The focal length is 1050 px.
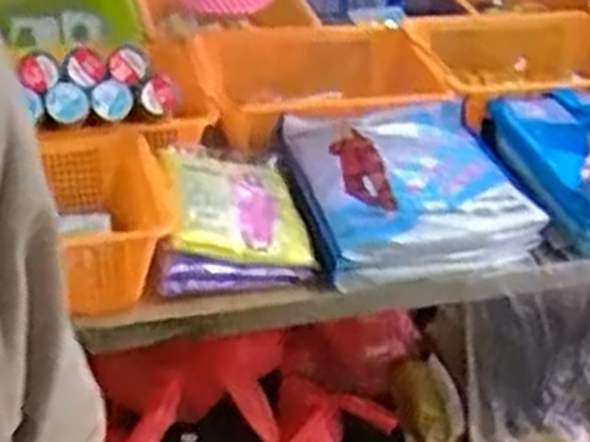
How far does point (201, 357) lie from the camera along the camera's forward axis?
1686 mm

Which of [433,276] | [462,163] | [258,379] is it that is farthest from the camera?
[258,379]

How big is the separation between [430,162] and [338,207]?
172 millimetres

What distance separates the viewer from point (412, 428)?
1.75m

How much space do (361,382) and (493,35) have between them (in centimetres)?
67.0

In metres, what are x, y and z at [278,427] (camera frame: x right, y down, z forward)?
(-0.027, 0.343, 1.734)

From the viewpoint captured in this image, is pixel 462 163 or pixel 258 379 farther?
pixel 258 379

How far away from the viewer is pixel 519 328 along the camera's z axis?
1.39m

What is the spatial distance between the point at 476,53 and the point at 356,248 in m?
0.76

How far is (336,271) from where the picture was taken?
4.372 feet

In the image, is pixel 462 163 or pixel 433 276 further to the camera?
pixel 462 163

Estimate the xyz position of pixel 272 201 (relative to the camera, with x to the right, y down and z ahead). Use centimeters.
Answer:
(-2.9, -2.6, 144.3)

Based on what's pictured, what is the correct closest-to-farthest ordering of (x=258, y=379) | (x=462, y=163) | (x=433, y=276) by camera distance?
1. (x=433, y=276)
2. (x=462, y=163)
3. (x=258, y=379)

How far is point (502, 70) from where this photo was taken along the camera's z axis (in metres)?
1.93

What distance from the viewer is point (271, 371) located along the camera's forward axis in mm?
1772

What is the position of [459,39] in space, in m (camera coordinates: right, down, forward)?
(0.308, -0.338, 1.947)

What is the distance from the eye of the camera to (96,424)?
47.3cm

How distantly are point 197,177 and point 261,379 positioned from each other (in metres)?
0.46

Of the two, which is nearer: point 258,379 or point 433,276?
point 433,276

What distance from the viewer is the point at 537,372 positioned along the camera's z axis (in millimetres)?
1409

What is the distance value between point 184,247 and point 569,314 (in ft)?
1.81

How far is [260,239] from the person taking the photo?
1.36 m

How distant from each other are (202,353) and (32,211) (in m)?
1.40
